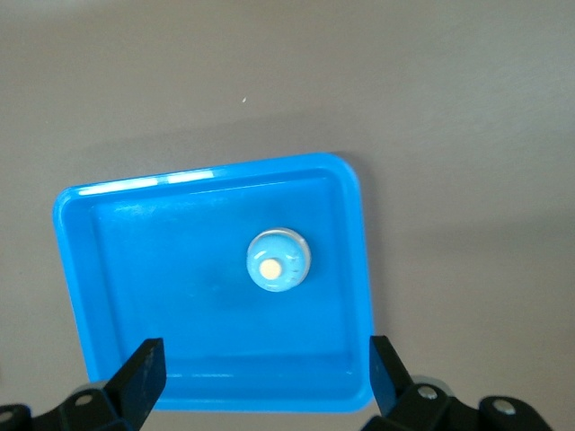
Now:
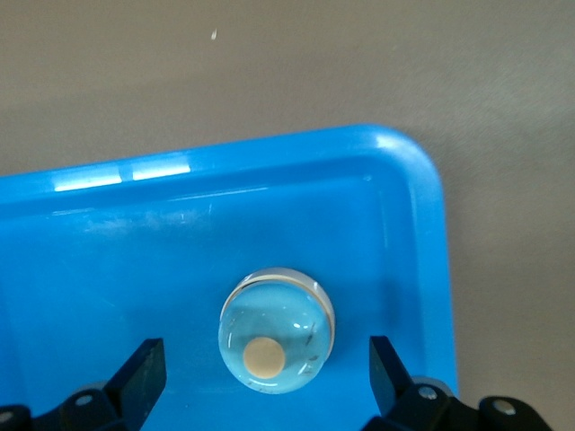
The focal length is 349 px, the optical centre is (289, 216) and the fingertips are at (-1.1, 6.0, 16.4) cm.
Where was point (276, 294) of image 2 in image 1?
[277, 239]
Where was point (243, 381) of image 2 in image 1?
[259, 284]
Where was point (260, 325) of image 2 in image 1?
[268, 253]
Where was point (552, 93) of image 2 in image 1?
[422, 134]
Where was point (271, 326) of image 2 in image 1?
[274, 254]
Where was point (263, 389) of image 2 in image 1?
[270, 289]
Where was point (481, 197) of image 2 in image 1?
[387, 188]
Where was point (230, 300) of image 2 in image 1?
[252, 243]
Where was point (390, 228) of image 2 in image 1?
[336, 206]
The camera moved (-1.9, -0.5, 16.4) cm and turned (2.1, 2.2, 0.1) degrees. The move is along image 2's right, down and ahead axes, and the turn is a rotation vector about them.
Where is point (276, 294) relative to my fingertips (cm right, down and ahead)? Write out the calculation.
Same point in image 1: (277, 239)
Lens distortion: small
Corrected for the turn = (277, 239) rotated by (-2.1, -2.2, -0.1) degrees = (264, 252)
Parallax in y = 252 − 294 = -42 px
Pixels from centre = 252 − 216 = 36 px
Depth = (focal length × move down − pixels from centre × move ahead) / parallax = (349 × (-0.5) − 36 × 16.4) / (-42) = (-174.5 − 590.4) / (-42) = -764.9 / (-42) = 18.2 cm
Right of the camera = (x − centre x) × depth / focal length = (276 − 289) × 18.2 / 349 = -0.7 cm
Down from the camera = (y − centre y) × depth / focal length = (294 − 216) × 18.2 / 349 = 4.1 cm
Offset = (right, down, depth) − fingertips = (-0.7, 4.1, 18.2) − (-1.1, 6.0, 16.4) = (0.4, -1.9, 1.8) cm
Would closing now pinch that exact spot? no
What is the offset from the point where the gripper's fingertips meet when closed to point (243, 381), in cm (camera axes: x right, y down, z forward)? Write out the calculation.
Same point in image 1: (259, 284)
Lens distortion: small
Corrected for the turn = (259, 284) rotated by (-2.1, -2.2, -0.1) degrees = (245, 298)
Parallax in y = 298 − 381 = -83 px
Pixels from centre = 298 − 216 = 82 px
Depth = (focal length × move down − pixels from centre × move ahead) / parallax = (349 × (-0.5) − 82 × 16.4) / (-83) = (-174.5 − 1344.8) / (-83) = -1519.3 / (-83) = 18.3 cm
Right of the camera = (x − centre x) × depth / focal length = (243 − 289) × 18.3 / 349 = -2.4 cm
Down from the camera = (y − centre y) × depth / focal length = (381 − 216) × 18.3 / 349 = 8.7 cm
Offset = (right, down, depth) − fingertips = (-2.4, 8.7, 18.3) − (-1.1, 6.0, 16.4) = (-1.3, 2.7, 1.9) cm
Would closing now pinch that exact spot? no
